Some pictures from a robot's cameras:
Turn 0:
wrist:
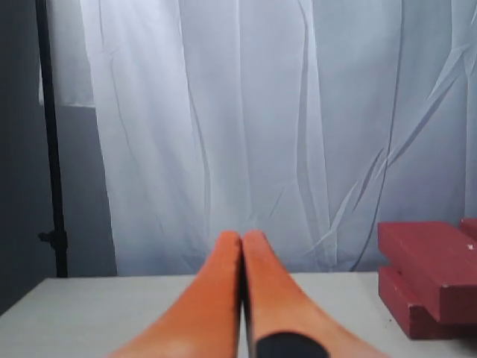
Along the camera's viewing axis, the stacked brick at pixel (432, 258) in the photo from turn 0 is 51.6 centimeters out.
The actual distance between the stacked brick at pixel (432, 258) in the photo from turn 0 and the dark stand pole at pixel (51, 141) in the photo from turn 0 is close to 70.0 centimeters.
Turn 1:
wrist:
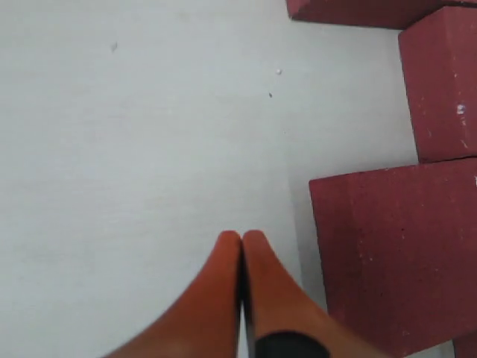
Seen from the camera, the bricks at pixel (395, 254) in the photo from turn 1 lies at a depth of 24.0 centimeters.
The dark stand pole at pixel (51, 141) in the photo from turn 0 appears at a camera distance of 73.7 centimeters.
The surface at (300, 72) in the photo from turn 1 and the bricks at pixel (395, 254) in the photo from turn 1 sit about 15.0 centimeters from each other.
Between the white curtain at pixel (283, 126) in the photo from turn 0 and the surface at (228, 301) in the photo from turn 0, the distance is 63.2 centimeters.
